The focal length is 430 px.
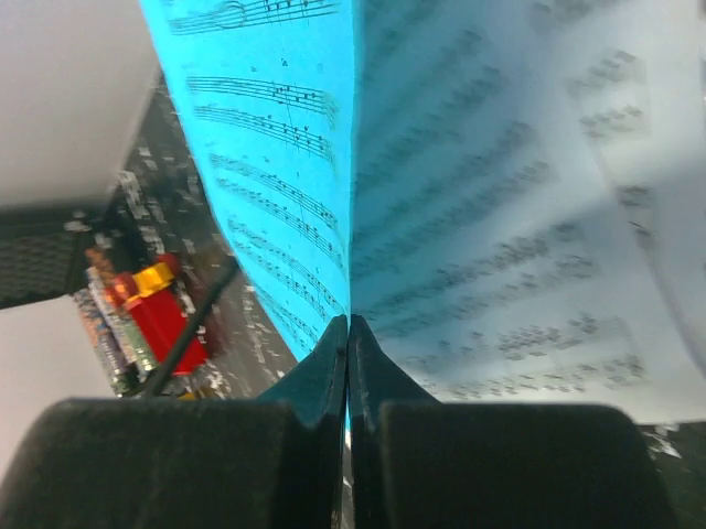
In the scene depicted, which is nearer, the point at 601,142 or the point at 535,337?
the point at 601,142

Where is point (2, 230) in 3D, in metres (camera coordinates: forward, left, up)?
(0.492, 0.404, 0.044)

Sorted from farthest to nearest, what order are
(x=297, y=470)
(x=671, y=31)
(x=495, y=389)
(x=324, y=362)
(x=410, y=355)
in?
(x=410, y=355) → (x=495, y=389) → (x=671, y=31) → (x=324, y=362) → (x=297, y=470)

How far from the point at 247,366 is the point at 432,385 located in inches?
9.20

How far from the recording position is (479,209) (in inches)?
7.72

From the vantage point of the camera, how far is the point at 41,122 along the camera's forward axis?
37.9 cm

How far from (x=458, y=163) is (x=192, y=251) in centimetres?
32.1

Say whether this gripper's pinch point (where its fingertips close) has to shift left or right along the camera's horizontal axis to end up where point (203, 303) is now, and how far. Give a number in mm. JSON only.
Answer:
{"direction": "left", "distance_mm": 124}

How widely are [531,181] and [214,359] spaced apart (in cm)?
40.9

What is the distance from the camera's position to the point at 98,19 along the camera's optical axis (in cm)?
30.2

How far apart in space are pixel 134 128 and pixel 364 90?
0.324 m

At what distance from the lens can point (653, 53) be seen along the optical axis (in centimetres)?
13.7

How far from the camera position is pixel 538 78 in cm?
16.2

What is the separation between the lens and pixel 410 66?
19.7cm

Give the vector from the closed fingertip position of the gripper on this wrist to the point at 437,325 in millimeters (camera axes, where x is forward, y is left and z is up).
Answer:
(85, -47, -11)

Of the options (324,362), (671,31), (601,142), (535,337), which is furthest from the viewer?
(535,337)

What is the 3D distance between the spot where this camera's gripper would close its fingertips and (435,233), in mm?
88

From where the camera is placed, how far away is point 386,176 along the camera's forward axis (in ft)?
0.747

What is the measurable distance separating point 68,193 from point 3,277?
0.655 ft

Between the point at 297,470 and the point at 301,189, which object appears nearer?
the point at 297,470

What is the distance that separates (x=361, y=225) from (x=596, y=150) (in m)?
0.128

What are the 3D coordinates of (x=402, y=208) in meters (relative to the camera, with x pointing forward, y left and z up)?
(0.227, -0.025, 0.031)

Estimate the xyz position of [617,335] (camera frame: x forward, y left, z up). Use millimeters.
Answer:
(171, -105, -27)

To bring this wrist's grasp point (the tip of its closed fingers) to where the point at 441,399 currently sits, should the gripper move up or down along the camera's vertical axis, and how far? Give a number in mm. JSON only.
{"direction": "down", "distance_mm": 56}

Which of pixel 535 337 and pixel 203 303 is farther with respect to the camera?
pixel 203 303

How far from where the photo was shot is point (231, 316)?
1.374ft

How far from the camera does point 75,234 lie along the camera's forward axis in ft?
1.801
